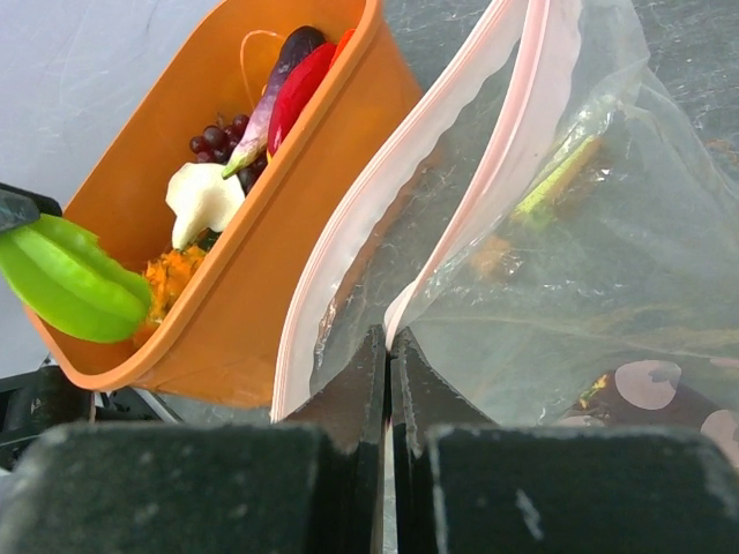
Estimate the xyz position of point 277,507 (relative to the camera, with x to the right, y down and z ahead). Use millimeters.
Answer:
(-6, 14, 31)

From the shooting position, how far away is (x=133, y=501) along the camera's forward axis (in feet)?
0.10

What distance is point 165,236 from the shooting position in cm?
57.4

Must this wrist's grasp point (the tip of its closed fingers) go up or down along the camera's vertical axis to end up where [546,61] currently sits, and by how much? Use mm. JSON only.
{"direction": "up", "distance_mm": 68}

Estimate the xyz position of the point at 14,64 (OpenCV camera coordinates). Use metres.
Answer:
(-0.432, -0.260, 0.627)

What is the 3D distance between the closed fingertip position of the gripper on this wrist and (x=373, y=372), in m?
0.04

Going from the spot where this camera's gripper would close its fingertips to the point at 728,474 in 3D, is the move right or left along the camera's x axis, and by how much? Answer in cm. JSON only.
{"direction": "right", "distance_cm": 1.7}

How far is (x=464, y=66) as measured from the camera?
127 mm

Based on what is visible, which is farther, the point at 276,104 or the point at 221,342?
the point at 276,104

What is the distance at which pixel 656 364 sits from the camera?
0.30m

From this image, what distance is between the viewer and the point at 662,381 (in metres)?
0.30

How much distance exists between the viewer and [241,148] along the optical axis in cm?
48.7

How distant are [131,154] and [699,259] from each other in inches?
20.59

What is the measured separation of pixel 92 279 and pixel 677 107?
1.427 ft

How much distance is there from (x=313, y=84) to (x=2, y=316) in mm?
565

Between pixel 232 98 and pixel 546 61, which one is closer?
pixel 546 61

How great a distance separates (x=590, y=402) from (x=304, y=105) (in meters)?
0.33

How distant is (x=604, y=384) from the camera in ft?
1.01

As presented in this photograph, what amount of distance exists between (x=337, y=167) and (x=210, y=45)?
0.27 meters

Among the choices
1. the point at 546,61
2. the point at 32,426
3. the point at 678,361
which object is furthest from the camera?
the point at 32,426

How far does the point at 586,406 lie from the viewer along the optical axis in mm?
310

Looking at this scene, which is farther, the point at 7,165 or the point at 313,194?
the point at 7,165

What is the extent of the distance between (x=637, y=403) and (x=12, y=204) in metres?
0.39

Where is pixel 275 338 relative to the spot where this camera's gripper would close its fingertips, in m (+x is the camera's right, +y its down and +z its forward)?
(-0.081, 0.033, 0.258)

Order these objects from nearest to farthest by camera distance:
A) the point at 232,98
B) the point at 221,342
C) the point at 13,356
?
the point at 221,342
the point at 232,98
the point at 13,356

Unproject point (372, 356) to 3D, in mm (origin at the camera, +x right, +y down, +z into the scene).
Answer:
(1, 18, 116)

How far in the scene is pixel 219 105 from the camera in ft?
1.87
